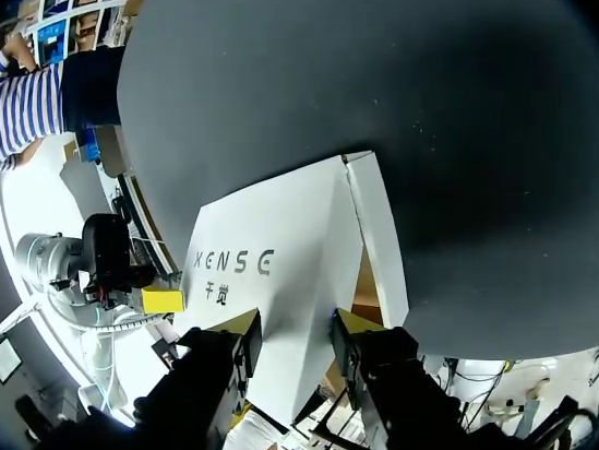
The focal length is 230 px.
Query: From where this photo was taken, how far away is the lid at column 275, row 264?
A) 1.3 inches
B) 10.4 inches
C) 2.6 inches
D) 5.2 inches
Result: D
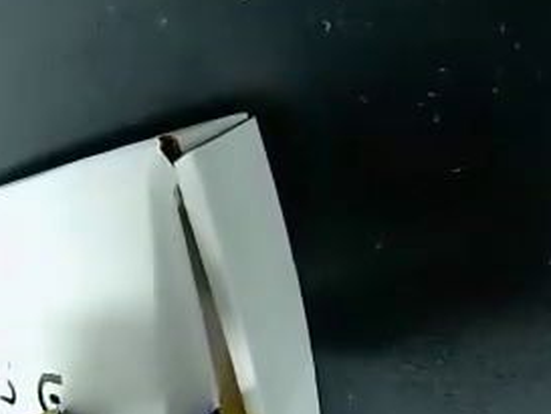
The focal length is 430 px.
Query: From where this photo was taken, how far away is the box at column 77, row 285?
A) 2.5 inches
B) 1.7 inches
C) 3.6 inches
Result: C
